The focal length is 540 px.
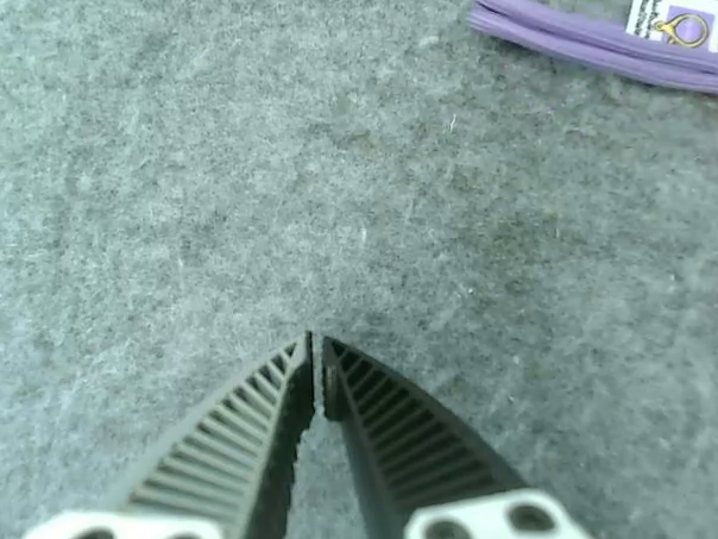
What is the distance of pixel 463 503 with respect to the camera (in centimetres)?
7.6

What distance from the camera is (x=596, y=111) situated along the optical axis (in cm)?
15.5

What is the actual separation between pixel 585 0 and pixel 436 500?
155mm

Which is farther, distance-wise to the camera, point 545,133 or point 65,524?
point 545,133

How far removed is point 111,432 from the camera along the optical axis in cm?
14.3

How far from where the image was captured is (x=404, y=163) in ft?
0.497

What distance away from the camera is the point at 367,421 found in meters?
0.100

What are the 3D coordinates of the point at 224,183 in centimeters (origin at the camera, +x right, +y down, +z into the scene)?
(-3.7, -2.4, 14.8)

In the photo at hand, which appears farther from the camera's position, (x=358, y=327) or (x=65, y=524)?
(x=358, y=327)

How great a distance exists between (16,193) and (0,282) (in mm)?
24

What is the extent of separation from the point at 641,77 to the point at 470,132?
5.0 cm

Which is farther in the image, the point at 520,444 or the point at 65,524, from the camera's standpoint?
the point at 520,444

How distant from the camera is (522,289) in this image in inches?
5.93

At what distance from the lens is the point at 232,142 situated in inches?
5.91

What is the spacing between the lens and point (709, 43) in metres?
0.156

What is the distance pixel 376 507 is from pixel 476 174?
9.7 centimetres

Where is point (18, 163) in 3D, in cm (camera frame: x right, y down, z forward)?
(-9.2, -2.8, 14.4)

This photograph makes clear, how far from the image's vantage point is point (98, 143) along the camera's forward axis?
0.482 feet

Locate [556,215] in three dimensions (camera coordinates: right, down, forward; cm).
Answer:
(5.5, -1.5, 15.2)

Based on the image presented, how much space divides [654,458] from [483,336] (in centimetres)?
5.6

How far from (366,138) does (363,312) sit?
0.049 meters
